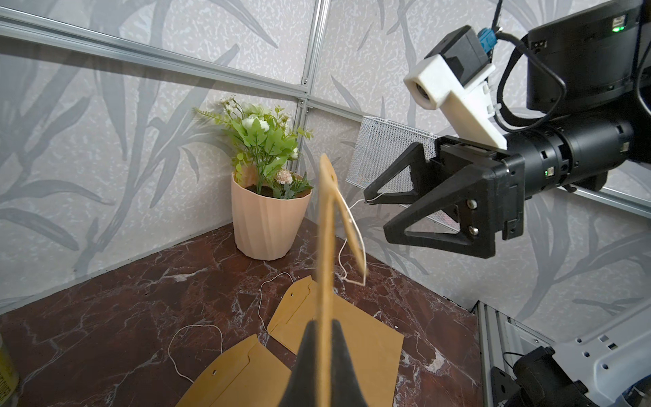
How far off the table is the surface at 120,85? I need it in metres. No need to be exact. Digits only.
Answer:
0.32
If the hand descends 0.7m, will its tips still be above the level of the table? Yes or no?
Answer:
No.
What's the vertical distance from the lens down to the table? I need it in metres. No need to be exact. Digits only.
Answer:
0.41
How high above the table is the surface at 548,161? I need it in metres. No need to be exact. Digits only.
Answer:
0.40
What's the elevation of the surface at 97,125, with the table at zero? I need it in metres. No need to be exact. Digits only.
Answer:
0.26
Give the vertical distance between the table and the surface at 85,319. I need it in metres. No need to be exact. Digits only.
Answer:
0.00
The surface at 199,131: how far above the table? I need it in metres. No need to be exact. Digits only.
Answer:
0.25
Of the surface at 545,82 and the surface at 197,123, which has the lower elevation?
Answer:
surface at 197,123
